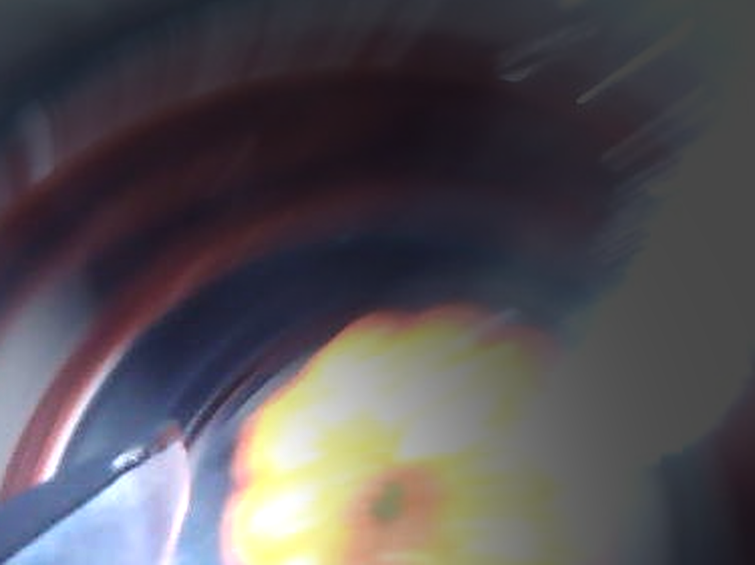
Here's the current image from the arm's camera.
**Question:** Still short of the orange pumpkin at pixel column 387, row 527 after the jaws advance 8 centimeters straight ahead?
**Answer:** No.

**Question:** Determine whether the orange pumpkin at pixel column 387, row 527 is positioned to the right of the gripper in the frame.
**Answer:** No.

